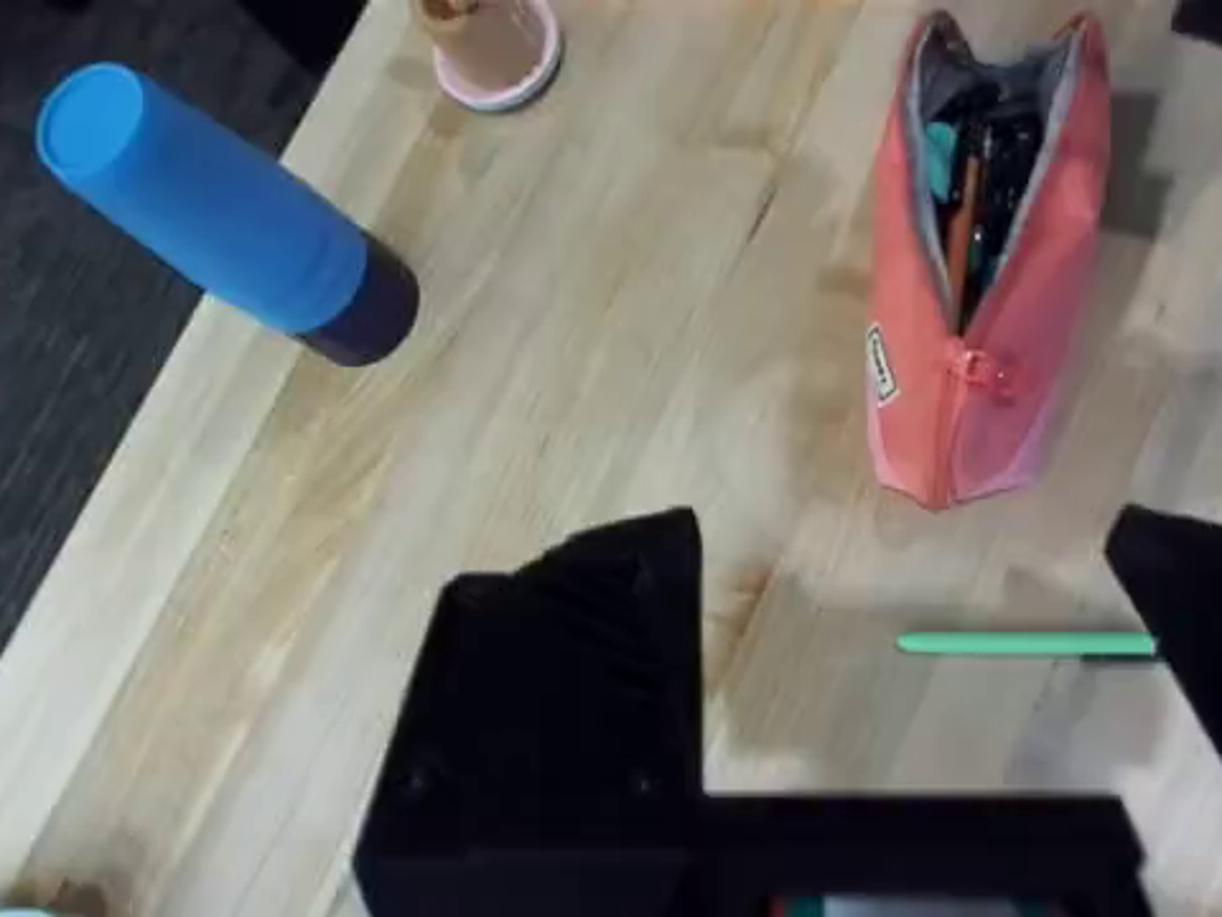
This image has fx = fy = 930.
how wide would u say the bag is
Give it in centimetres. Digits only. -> 9.7
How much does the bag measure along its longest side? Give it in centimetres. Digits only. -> 21.9
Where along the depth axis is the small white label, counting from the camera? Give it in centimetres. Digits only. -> 43.1
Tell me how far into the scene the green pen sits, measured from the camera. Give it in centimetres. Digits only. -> 44.2
